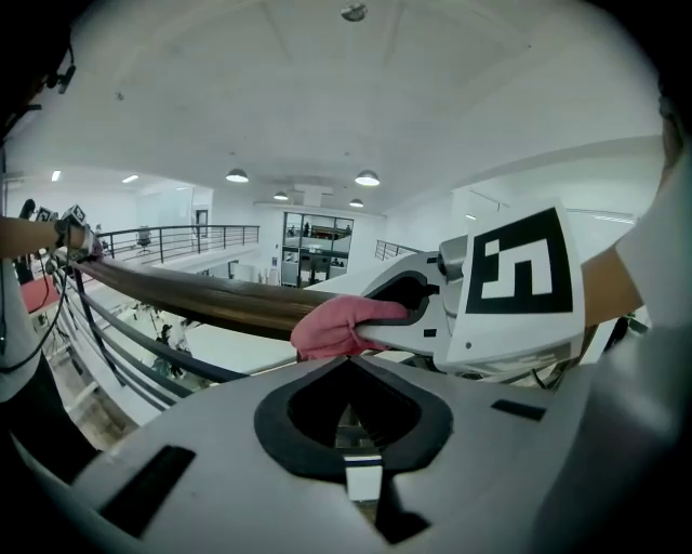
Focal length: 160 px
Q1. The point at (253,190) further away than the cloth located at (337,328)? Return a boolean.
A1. true

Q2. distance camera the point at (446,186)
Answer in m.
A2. The camera is 2.420 m from the point at (446,186).

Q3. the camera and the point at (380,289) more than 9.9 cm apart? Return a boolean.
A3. true

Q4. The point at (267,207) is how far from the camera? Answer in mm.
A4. That's 7243 mm.

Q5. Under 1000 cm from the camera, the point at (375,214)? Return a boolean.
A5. true

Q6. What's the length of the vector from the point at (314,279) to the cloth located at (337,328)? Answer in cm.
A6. That's roughly 855.1 cm.

